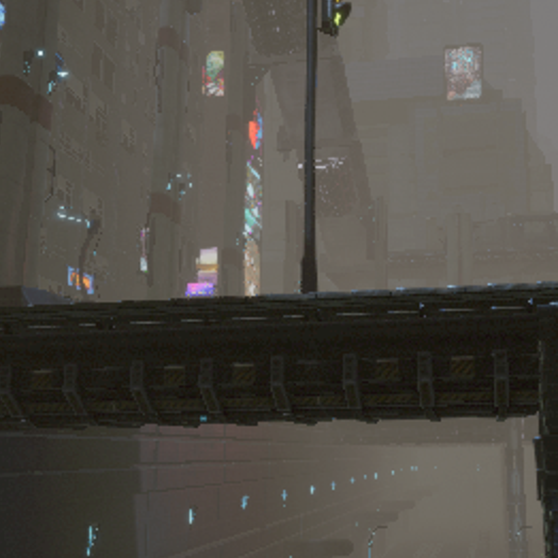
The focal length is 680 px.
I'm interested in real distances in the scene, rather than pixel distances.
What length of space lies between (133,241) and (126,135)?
6.79m

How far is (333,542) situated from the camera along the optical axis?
3502 cm

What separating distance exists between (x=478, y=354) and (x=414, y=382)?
4.26 ft

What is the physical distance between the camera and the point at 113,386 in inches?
529

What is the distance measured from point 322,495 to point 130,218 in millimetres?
21963

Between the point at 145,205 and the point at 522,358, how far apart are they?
3995cm

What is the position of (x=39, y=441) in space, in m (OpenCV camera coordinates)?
(-5.79, 4.18, 18.24)

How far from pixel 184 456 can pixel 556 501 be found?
17054mm

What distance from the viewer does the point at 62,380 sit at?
13792mm

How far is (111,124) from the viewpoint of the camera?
4532cm

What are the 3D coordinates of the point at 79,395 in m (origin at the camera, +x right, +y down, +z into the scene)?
(-3.60, 2.26, 13.65)

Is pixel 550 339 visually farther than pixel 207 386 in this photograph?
No

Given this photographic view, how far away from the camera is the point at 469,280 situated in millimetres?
56920

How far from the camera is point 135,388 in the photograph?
13156 millimetres

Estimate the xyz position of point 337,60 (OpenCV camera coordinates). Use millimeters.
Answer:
(4397, -14563, 47306)

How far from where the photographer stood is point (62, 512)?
19.1m

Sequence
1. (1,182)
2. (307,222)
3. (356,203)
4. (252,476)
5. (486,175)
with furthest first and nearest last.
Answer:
(486,175)
(356,203)
(252,476)
(1,182)
(307,222)

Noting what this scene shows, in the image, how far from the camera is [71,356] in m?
13.9

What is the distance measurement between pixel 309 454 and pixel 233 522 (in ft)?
40.5

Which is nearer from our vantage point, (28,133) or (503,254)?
(28,133)

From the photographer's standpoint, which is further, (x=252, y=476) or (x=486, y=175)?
(x=486, y=175)

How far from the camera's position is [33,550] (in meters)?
17.8

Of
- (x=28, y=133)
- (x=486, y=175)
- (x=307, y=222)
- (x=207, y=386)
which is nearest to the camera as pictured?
(x=207, y=386)
